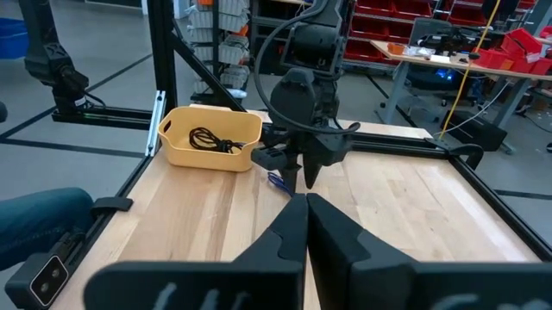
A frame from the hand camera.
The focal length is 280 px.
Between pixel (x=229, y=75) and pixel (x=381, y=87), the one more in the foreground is pixel (x=229, y=75).
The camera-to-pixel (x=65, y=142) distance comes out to 6.4 ft.
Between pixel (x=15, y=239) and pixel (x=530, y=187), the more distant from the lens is pixel (x=530, y=187).
